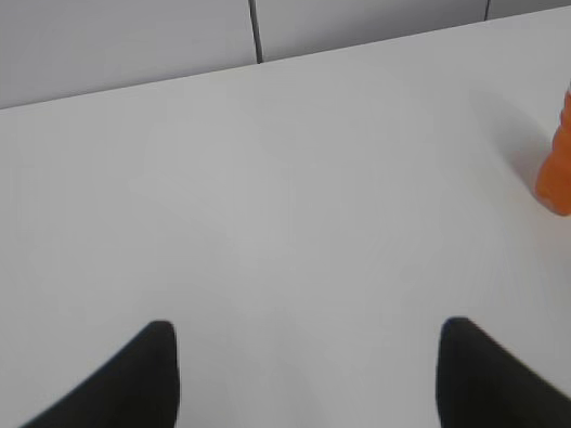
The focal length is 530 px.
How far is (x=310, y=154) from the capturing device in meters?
0.578

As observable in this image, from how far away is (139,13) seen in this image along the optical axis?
674mm

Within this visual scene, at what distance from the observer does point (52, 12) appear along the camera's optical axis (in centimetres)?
64.9

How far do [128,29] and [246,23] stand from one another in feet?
0.502

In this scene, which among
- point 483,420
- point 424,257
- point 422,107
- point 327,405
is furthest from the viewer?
point 422,107

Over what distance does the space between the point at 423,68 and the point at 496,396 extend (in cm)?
65.0

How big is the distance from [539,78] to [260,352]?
19.11 inches

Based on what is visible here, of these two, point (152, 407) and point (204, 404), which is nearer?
point (152, 407)

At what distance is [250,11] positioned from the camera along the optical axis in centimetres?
70.6

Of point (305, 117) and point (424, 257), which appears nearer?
point (424, 257)

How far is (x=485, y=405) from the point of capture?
0.307 feet

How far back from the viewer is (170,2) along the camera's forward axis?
675 millimetres

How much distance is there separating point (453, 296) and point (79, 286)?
31.7cm

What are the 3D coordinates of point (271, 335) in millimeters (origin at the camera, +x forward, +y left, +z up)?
(417, 11, -94)

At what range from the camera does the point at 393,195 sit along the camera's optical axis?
51.9cm

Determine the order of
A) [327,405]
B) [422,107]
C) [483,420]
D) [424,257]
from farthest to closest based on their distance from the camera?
[422,107] > [424,257] > [327,405] > [483,420]

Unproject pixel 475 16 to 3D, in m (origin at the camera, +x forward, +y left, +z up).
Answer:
(0.789, -0.283, 0.294)

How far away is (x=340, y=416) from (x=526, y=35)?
59.8 cm

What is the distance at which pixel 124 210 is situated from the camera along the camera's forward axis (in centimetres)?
53.8

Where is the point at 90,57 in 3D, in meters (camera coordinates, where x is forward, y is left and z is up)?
(0.696, 0.253, 0.203)

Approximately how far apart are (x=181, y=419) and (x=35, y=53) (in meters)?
0.517

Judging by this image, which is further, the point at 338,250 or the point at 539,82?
the point at 539,82

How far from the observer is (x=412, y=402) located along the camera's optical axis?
1.209 feet
